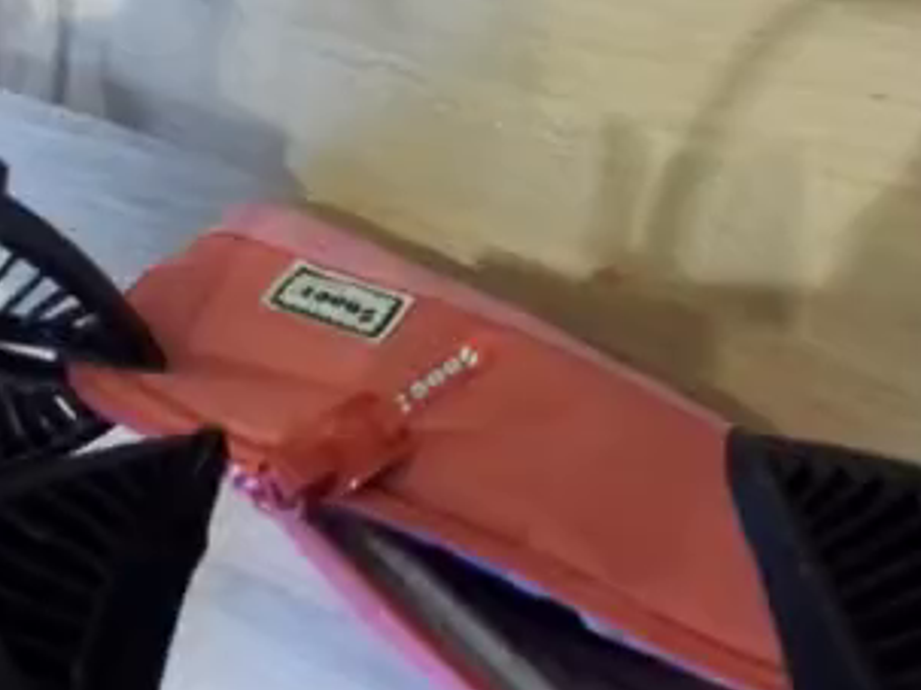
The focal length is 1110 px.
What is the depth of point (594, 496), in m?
0.24
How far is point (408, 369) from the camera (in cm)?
27.0
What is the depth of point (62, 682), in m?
0.12
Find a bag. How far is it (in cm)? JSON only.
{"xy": [490, 478], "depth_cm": 24.5}
